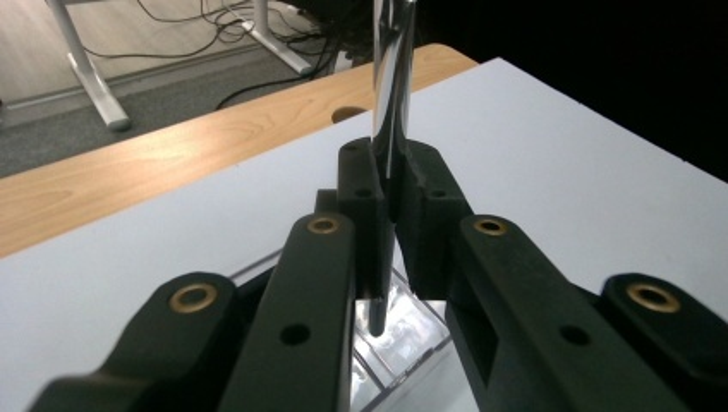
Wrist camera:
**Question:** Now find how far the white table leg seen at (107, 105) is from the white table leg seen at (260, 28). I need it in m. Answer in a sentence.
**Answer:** I'd say 0.796 m.

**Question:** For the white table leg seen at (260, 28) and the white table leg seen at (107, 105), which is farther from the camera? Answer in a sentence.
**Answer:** It would be the white table leg seen at (260, 28).

